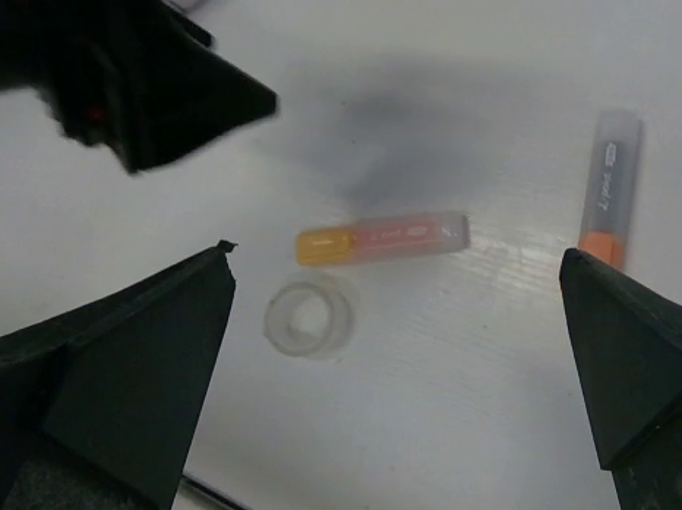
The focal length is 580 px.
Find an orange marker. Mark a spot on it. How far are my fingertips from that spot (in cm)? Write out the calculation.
Where the fingertips would meet: pixel (394, 264), depth ≈ 14.9 cm
Orange marker: pixel (613, 168), depth ≈ 32.1 cm
Ahead = object depth - fingertip depth = 32.1 - 14.9 = 17.2 cm
Right of the fingertips ≈ 11.6 cm
Down from the fingertips ≈ -3.1 cm
Distance = sqrt(ahead^2 + right^2 + down^2) = sqrt(17.2^2 + 11.6^2 + (-3.1)^2) = 21.0 cm
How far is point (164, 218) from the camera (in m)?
0.46
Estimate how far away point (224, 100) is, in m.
0.28
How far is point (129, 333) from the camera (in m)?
0.10
